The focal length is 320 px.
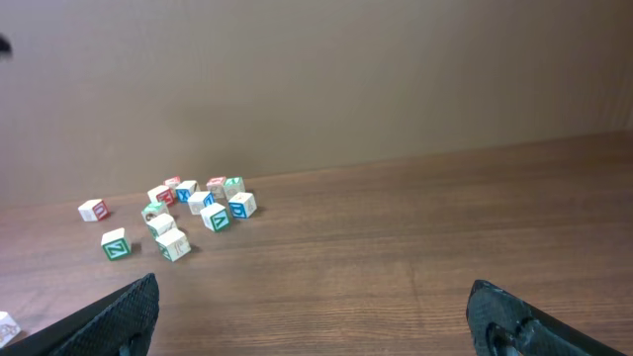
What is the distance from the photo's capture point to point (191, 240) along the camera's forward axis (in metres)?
0.48

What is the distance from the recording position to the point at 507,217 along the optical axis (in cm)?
40.9

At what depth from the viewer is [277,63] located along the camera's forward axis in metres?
0.56

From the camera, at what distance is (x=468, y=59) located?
1.791 ft

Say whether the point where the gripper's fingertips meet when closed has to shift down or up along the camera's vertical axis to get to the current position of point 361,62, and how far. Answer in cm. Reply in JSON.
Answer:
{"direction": "up", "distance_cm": 23.3}

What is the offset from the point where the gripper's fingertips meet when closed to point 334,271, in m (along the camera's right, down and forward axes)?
(0.025, 0.075, 0.277)

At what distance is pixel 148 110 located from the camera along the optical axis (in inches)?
23.94

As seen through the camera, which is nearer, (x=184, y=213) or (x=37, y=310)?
(x=37, y=310)

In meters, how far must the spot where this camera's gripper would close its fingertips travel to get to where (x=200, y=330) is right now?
0.29

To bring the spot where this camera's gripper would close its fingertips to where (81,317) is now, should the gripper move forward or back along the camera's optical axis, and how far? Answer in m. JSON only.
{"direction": "back", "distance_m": 0.028}

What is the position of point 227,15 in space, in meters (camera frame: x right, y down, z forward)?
(-0.142, -0.269, 0.530)

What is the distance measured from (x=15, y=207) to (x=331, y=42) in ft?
2.58

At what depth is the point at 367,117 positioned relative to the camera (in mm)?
596

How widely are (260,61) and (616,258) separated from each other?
0.55 m

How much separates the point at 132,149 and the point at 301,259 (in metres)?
0.46

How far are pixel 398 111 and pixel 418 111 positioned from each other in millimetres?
38

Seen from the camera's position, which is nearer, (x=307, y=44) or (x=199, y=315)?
(x=199, y=315)

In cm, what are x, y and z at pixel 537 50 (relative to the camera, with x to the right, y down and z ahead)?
(37.7, -21.2, 53.4)

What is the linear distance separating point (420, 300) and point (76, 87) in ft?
2.23

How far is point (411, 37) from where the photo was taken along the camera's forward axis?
1.752 ft

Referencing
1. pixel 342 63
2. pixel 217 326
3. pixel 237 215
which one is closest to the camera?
pixel 217 326

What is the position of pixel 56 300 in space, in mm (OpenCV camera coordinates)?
(-327, 157, 405)

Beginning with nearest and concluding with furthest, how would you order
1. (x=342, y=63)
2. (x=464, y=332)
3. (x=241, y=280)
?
(x=464, y=332), (x=241, y=280), (x=342, y=63)

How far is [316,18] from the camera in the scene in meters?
0.53

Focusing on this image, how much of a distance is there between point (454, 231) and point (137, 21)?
1.956 ft

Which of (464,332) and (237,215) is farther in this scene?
(237,215)

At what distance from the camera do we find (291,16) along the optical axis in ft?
1.73
